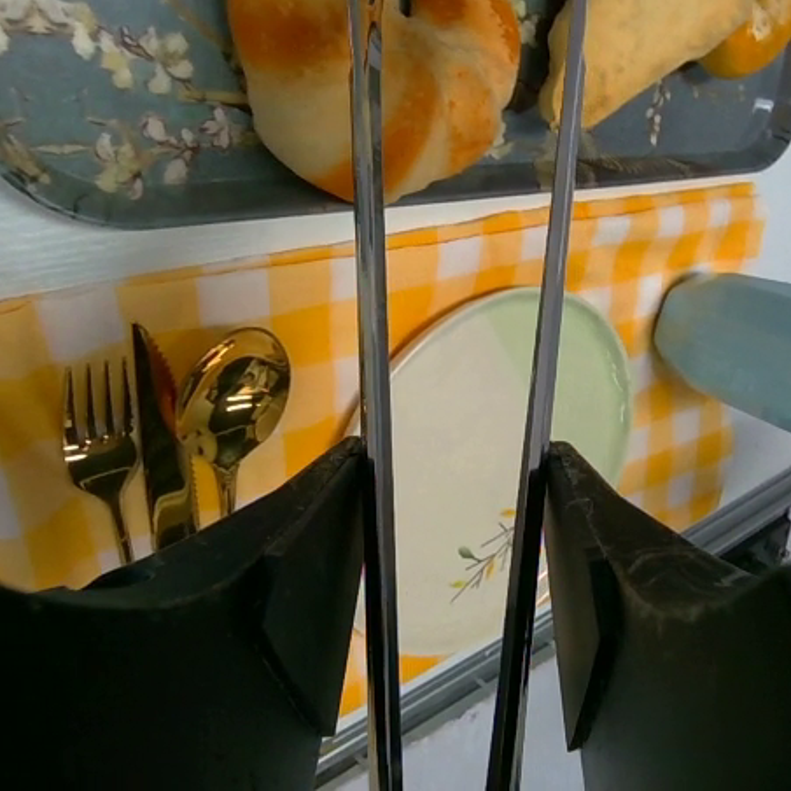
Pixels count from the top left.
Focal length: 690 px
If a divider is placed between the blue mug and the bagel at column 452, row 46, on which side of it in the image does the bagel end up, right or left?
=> Left
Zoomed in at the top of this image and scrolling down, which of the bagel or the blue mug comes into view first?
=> The bagel
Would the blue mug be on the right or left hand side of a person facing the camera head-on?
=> Left
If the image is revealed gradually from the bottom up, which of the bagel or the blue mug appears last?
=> The bagel
